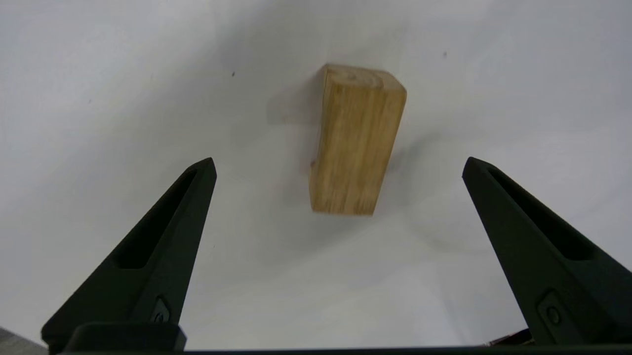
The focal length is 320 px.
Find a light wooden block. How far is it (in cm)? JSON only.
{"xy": [365, 94], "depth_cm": 11.7}
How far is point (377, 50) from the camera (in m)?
0.138
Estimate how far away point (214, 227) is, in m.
0.187
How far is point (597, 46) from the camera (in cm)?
14.3
